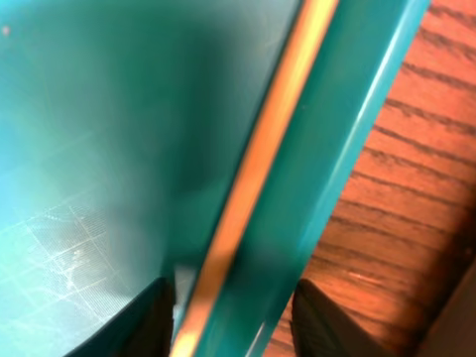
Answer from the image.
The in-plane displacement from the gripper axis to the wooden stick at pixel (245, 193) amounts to 0.4 cm to the right and 2.9 cm up.
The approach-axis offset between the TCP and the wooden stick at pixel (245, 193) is 0.9 cm.
